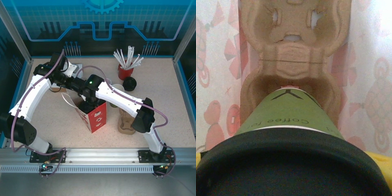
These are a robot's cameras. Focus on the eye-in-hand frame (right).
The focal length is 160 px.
Q1. Estimate the straight-line distance from the gripper tips to the black-lidded coffee at (290, 114).
A1. 3.1 cm

Q2. What planar nudge makes the fingers point straight at the carrier at (294, 49)?
A2. 0.9 cm right; 4.9 cm up

Q3. How far off is the carrier at (294, 49) from whoever took this picture?
A3. 14.6 cm

